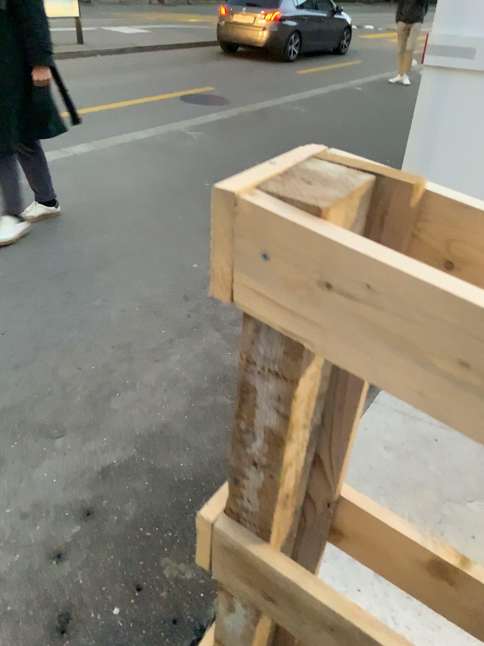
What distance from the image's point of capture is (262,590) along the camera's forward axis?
0.82 meters

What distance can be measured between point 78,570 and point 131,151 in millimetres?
4024

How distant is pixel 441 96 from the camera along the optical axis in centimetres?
283

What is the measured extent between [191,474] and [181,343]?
72cm

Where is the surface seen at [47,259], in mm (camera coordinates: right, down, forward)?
(-1047, -304, 2896)

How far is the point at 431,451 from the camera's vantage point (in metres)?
1.73

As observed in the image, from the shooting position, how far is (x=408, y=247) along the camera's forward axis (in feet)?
2.02

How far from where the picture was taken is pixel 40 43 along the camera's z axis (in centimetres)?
269

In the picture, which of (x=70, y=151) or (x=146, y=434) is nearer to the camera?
(x=146, y=434)

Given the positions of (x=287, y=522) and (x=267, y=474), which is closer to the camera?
(x=267, y=474)

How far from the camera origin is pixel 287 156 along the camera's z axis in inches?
23.8

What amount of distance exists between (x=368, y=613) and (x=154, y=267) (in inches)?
78.3

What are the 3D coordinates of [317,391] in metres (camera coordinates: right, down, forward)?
(0.09, 0.09, 0.66)

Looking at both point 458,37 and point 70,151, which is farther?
point 70,151

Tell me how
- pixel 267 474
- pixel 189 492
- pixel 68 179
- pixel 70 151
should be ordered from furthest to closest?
pixel 70 151 > pixel 68 179 > pixel 189 492 > pixel 267 474

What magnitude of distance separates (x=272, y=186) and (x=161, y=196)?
3.39 meters

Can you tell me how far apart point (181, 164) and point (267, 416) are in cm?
405

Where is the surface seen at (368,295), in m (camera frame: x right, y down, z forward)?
(0.12, -0.02, 0.48)

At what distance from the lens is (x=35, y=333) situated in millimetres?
2283

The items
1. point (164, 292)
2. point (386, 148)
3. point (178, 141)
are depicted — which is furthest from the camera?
point (178, 141)

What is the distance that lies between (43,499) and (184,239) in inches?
75.9

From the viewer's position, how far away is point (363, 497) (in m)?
0.88

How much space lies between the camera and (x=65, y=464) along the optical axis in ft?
5.41
